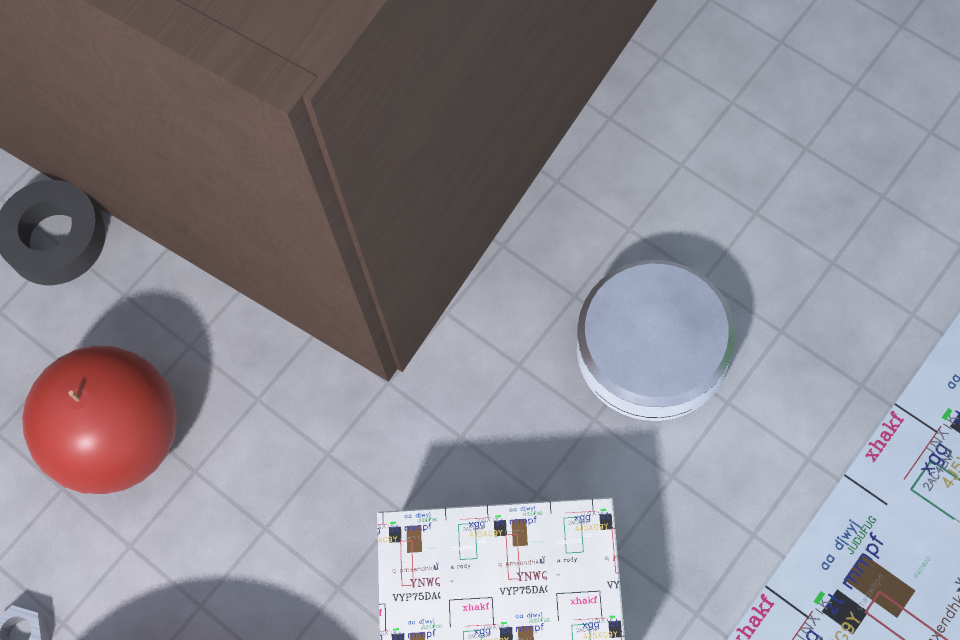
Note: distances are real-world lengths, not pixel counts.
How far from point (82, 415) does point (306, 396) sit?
0.420 feet

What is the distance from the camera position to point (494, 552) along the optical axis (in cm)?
65.1

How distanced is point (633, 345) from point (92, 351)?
0.287m

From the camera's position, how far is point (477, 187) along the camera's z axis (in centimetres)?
69.9

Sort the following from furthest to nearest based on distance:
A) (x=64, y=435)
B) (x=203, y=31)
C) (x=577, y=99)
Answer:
1. (x=577, y=99)
2. (x=64, y=435)
3. (x=203, y=31)

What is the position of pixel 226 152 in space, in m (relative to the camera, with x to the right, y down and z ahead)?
(-0.105, -0.069, 0.551)

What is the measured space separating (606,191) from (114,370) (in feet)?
0.982

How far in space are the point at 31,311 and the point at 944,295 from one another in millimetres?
526

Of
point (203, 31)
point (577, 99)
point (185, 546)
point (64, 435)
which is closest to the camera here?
point (203, 31)

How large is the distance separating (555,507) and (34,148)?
365mm

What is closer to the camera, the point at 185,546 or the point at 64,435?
the point at 64,435

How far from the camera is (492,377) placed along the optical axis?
0.748 metres

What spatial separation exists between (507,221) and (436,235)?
11.1 centimetres

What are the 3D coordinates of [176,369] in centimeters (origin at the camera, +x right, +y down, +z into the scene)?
(-17.4, 2.8, 76.0)

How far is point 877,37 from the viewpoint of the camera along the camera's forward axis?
813 mm

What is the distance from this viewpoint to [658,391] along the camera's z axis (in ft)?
2.307

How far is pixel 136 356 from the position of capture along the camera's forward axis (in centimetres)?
70.9

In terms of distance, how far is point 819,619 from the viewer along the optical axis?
1513 mm

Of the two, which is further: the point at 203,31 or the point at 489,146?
the point at 489,146

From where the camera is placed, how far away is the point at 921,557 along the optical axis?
60.29 inches

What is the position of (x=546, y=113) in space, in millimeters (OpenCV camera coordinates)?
(37, -115, 742)

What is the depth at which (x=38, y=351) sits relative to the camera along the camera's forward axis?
0.769 m
